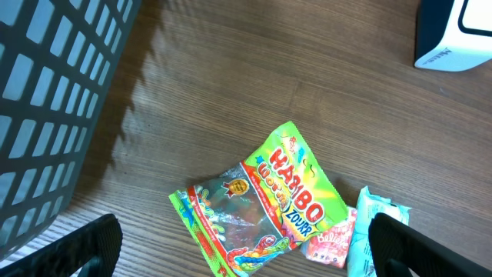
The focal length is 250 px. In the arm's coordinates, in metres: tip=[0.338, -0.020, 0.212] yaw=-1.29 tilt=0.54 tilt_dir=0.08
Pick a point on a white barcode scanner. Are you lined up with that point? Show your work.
White barcode scanner: at (453, 47)
Where the gripper would land: (225, 179)
Offset right in the picture ≈ 0.280 m
Offset up in the picture ≈ 0.167 m
Picture right, in the arm's axes = (cos(yaw), sin(yaw)) = (cos(-1.29), sin(-1.29)) = (0.277, -0.961)
Picture up, in the arm's axes = (-sin(yaw), cos(yaw)) = (0.961, 0.277)
Move = offset right × picture right + offset up × picture up = 0.280 × (0.277, -0.961) + 0.167 × (0.961, 0.277) = (0.238, -0.223) m
Target = tip + move = (0.338, -0.020) + (0.238, -0.223) = (0.576, -0.243) m
Distance to move = √(0.238² + (-0.223)²) = 0.326 m
Lined up (within 0.02 m)? 0.326 ≥ 0.02, so no
